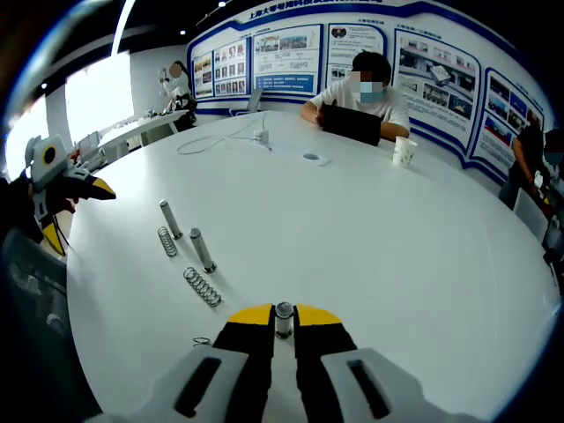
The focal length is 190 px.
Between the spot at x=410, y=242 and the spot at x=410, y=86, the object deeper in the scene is the spot at x=410, y=86.
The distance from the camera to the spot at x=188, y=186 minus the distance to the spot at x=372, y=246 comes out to 10.5 centimeters.
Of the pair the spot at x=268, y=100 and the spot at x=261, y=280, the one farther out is the spot at x=268, y=100.
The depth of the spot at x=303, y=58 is 165.7 centimeters.
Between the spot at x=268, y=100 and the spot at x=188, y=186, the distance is 262.6 centimeters.
